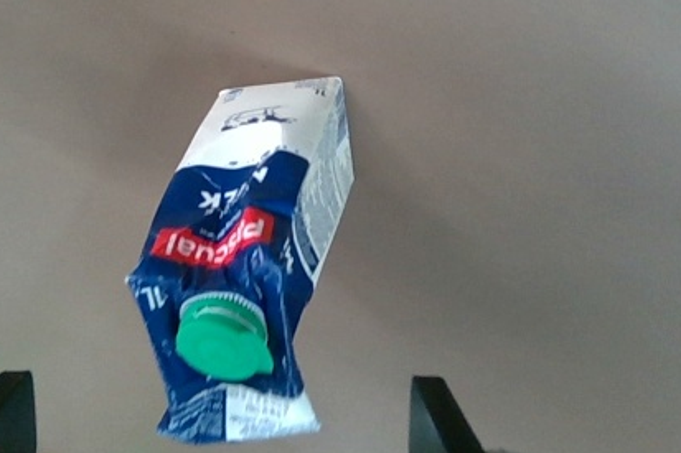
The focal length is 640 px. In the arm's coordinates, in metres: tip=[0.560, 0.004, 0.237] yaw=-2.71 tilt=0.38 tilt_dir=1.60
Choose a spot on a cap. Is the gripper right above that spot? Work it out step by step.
Cap: pixel (221, 341)
Spot straight below the gripper: (267, 242)
Gap right in the picture ≈ -0.012 m
Gap up in the picture ≈ -0.023 m
Picture right, in the arm's axes = (cos(yaw), sin(yaw)) = (cos(-2.71), sin(-2.71)) = (-0.908, -0.418)
Picture up, in the arm's axes = (-sin(yaw), cos(yaw)) = (0.418, -0.908)
Move = gap right × picture right + gap up × picture up = -0.012 × (-0.908, -0.418) + (-0.023) × (0.418, -0.908) = (0.001, 0.026) m
New position = tip + move = (0.560, 0.004) + (0.001, 0.026) = (0.561, 0.030) m
Length of the move = √(0.001² + 0.026²) = 0.026 m
Lined up (within 0.02 m)? 0.026 ≥ 0.02, so no
